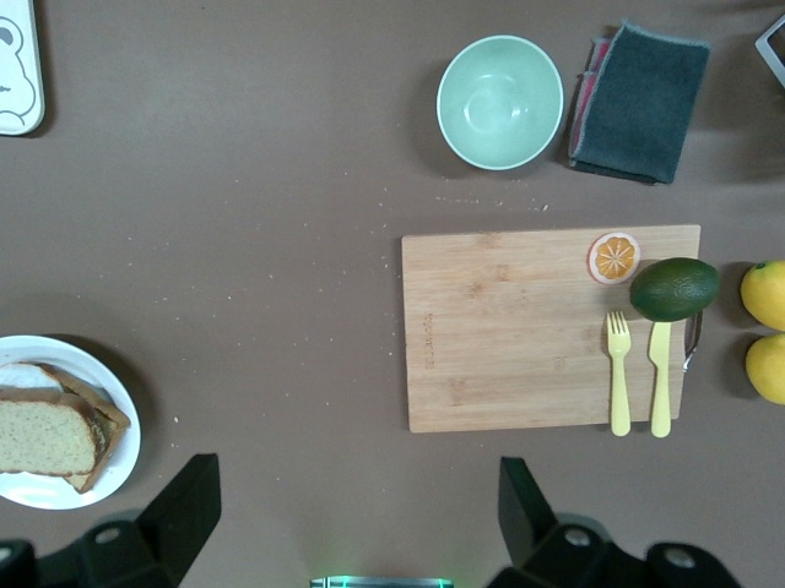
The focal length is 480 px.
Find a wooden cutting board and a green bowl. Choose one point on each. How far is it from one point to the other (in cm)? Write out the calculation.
Wooden cutting board: at (505, 309), depth ≈ 53.3 cm
Green bowl: at (499, 98), depth ≈ 47.9 cm
Gap in the image plane ≈ 21.6 cm
Depth gap = 53.3 - 47.9 = 5.4 cm
Total distance = √(gap in the image plane² + depth gap²) = √(21.6² + 5.4²) = 22.3 cm
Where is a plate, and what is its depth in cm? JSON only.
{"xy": [50, 493], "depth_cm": 58.1}
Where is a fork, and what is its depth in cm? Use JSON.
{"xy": [620, 342], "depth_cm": 53.2}
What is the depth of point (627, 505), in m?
0.614
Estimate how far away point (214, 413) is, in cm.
57.9
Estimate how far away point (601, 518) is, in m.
0.620
